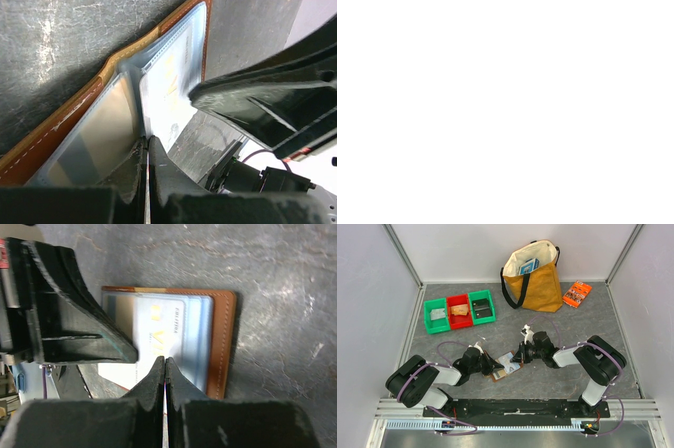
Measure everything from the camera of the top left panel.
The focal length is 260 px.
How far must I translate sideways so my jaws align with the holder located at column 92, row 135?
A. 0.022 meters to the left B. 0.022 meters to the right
A
